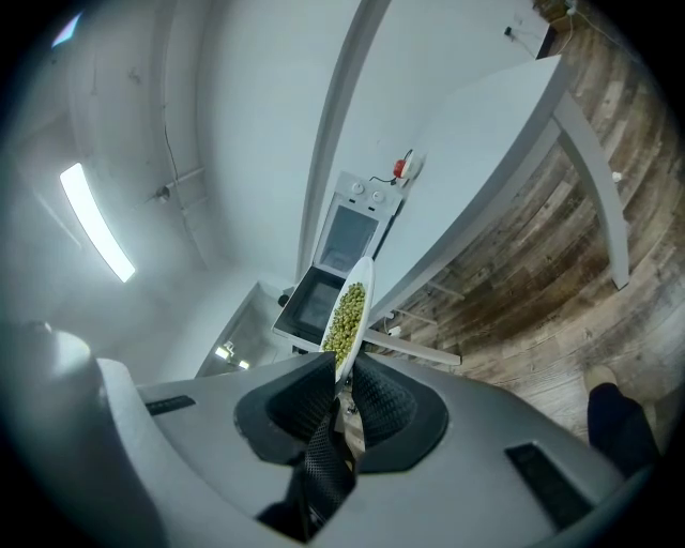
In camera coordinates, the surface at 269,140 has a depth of 1.24 m.
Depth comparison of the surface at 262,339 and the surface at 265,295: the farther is the surface at 262,339.
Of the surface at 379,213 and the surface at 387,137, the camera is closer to the surface at 379,213.
